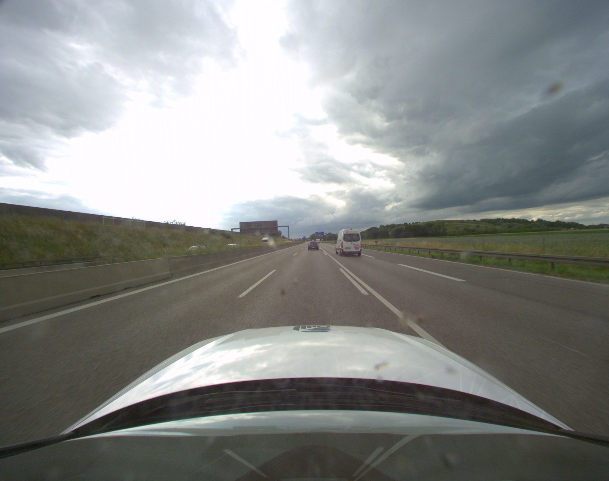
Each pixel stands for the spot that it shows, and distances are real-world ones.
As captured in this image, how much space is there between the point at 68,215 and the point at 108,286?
43459mm

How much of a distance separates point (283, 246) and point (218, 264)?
3455 cm

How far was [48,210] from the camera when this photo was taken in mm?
33442

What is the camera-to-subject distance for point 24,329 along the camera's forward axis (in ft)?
13.7

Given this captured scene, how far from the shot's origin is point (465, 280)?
8192 mm

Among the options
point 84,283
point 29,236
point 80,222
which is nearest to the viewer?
point 84,283

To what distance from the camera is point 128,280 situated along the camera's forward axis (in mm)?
7888

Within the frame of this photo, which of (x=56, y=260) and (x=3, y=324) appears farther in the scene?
(x=56, y=260)

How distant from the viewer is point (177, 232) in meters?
62.4

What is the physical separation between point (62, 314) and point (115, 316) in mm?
1387

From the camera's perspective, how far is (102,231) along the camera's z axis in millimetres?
38639

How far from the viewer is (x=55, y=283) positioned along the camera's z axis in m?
5.69

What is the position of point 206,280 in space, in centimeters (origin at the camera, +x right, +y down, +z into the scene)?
(-413, 166, 918)

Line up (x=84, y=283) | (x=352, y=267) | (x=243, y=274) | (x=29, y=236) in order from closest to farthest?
1. (x=84, y=283)
2. (x=243, y=274)
3. (x=352, y=267)
4. (x=29, y=236)

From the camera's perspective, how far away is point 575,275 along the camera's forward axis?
829 cm

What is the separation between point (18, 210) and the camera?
98.4 ft

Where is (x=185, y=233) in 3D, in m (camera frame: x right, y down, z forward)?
(-35.66, -1.51, 66.08)

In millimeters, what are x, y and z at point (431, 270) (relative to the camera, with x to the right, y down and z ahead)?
(5797, 1474, 10813)

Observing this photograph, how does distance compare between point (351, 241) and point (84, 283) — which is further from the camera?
point (351, 241)

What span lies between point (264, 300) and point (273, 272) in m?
5.68

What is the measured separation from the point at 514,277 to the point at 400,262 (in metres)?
6.54

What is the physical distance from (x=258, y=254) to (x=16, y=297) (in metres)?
21.6

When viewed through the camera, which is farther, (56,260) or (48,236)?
(48,236)
